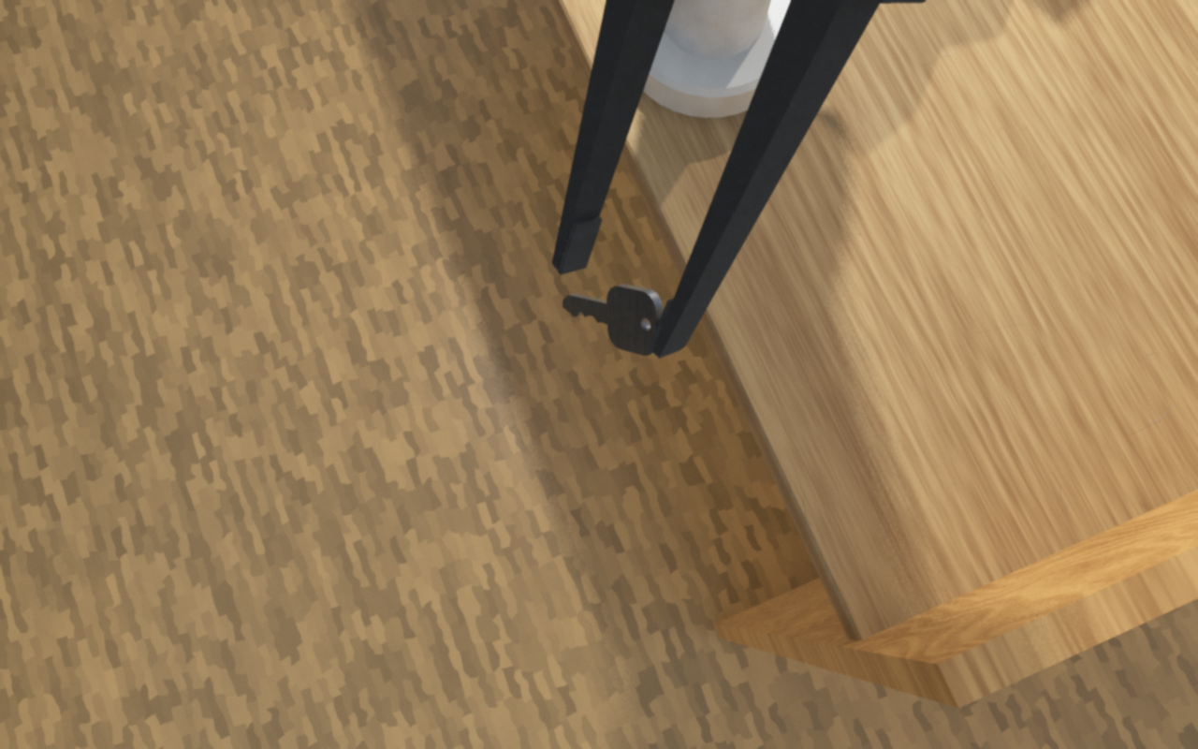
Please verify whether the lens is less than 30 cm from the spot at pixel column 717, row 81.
no
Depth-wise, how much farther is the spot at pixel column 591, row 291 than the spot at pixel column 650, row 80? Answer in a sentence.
That's about 73.0 cm.
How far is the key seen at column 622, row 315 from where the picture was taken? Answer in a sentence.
The depth is 30.3 cm.
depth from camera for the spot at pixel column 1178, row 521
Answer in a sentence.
It's roughly 50.8 cm from the lens.
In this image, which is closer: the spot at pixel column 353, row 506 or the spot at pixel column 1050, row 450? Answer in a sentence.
That would be the spot at pixel column 1050, row 450.
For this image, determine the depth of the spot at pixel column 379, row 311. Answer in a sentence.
I'd estimate 136.2 cm.
